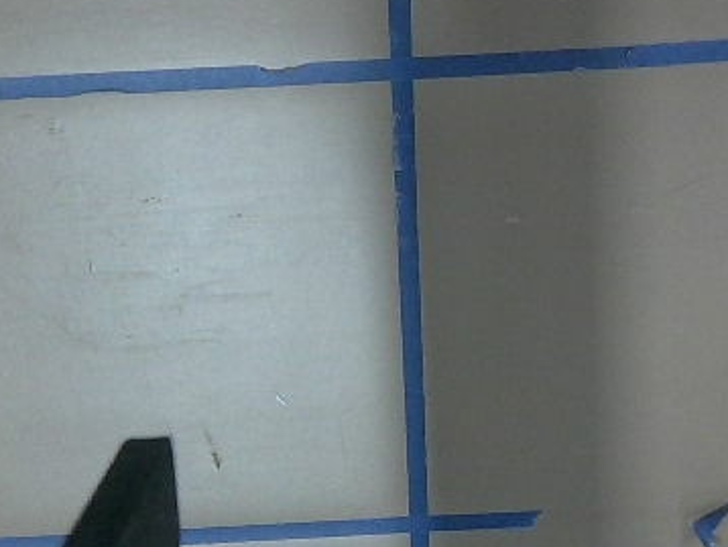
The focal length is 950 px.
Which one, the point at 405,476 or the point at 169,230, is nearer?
the point at 169,230

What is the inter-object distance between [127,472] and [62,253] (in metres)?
0.334

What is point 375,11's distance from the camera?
405 mm

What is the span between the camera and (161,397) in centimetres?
47.2

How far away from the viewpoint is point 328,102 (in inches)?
16.51

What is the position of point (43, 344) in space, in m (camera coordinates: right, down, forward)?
(-0.153, 0.034, 0.462)

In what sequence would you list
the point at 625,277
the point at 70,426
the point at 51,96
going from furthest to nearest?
the point at 70,426 > the point at 625,277 > the point at 51,96

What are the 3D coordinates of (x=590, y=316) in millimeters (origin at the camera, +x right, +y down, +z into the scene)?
(109, 20, 455)

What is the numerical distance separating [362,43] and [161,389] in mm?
194

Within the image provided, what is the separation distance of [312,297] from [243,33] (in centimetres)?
12.6

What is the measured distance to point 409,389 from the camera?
470mm

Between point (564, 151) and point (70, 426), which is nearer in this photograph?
point (564, 151)

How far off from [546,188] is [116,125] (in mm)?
195

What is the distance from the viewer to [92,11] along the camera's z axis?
40.6cm

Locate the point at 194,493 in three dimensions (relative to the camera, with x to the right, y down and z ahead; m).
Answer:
(-0.086, 0.111, 0.492)

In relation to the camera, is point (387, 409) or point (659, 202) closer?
point (659, 202)

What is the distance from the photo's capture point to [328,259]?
446 millimetres

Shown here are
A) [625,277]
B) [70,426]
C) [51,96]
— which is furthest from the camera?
[70,426]

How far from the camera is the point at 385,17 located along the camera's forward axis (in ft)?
1.331

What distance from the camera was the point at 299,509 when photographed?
1.623 feet

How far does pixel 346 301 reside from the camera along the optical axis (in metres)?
0.453

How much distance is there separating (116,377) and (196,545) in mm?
103

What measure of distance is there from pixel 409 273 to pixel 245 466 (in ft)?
0.433
